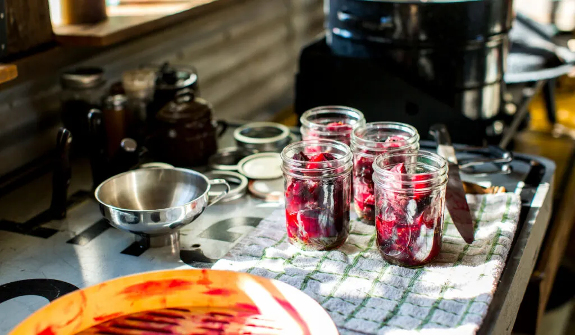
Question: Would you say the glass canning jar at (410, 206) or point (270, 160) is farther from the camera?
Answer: point (270, 160)

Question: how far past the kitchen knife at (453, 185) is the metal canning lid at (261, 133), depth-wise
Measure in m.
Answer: 0.28

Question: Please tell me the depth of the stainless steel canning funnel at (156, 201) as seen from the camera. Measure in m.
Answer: 1.19

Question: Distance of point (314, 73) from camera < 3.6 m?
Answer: yes

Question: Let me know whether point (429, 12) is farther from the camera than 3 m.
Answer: no

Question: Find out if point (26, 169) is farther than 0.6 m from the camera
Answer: yes

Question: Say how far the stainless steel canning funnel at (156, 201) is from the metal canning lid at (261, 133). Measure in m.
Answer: 0.32

